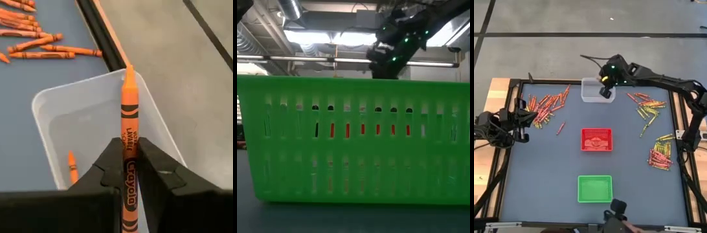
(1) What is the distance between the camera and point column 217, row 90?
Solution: Estimated at 1.41 m.
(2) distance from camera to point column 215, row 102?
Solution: The depth is 1.37 m.
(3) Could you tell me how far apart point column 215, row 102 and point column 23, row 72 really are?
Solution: About 1.32 m.
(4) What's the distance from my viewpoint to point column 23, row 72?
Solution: 0.29 m, roughly.
